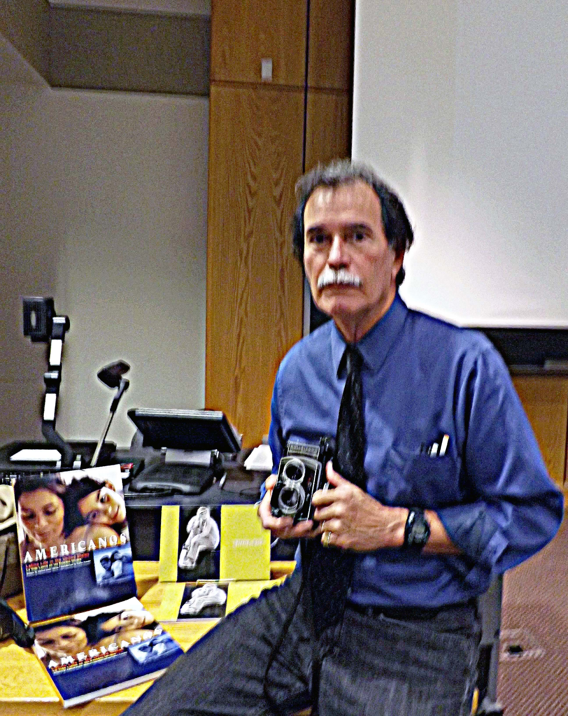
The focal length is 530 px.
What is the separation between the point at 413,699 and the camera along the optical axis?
85 centimetres

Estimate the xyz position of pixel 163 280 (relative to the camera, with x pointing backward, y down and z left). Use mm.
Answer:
(-3021, -441, 679)

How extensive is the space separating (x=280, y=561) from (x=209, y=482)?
272 mm

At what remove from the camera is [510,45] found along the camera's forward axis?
84.2 inches

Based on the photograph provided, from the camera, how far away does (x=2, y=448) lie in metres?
1.64

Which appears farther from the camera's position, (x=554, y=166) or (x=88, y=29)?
(x=88, y=29)

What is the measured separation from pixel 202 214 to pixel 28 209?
0.93 m

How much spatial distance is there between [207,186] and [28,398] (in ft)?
5.04

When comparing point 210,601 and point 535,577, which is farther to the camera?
point 535,577

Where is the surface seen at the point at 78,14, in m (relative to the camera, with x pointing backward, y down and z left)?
(-2.84, -1.83, 1.09)

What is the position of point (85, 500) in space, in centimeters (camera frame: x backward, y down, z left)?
(-115, 31, 43)

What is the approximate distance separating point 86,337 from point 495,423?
8.41 ft

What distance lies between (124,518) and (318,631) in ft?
1.60

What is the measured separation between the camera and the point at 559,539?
2475mm

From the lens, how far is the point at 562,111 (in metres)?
2.17

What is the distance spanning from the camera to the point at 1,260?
283 cm

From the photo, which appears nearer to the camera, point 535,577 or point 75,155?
point 535,577

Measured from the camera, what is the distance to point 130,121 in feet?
9.59

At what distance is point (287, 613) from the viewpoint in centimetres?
105

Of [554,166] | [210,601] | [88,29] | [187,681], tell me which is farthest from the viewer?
[88,29]

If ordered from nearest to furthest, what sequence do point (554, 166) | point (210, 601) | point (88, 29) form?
point (210, 601), point (554, 166), point (88, 29)

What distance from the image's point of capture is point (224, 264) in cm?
243

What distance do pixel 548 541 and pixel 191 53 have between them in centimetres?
296
